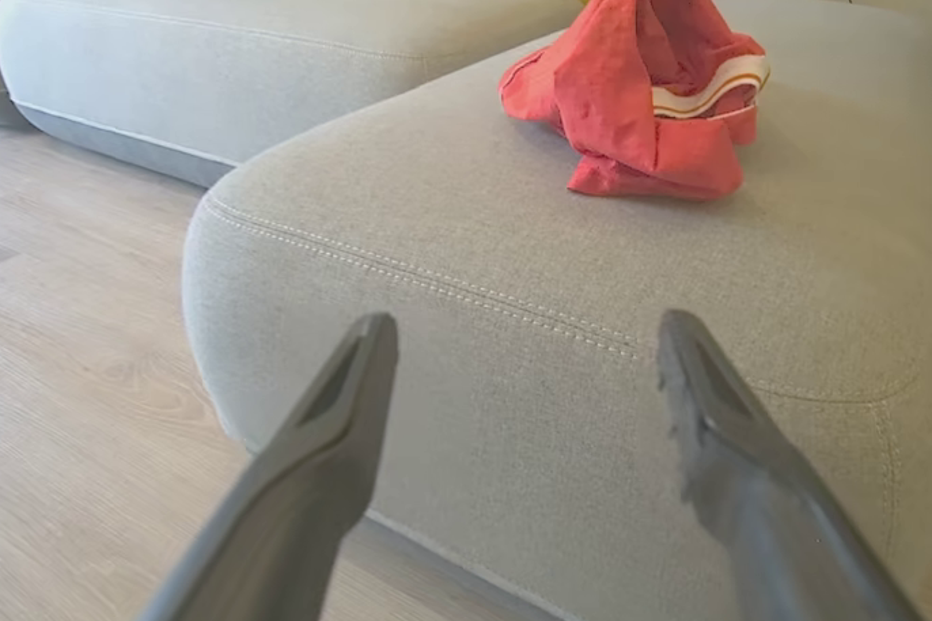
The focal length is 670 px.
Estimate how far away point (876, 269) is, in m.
0.399
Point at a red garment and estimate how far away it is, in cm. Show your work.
Pixel: (643, 83)
Endpoints: (574, 21), (733, 189)
Size in pixels = √((733 − 574)² + (189 − 21)²) = 231 px
True size ≈ 14.7 cm
Depth = focal length × true size / size in pixels = 670 × 14.7 / 231 = 42.6 cm
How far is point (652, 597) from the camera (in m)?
0.389
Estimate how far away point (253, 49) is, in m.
0.964
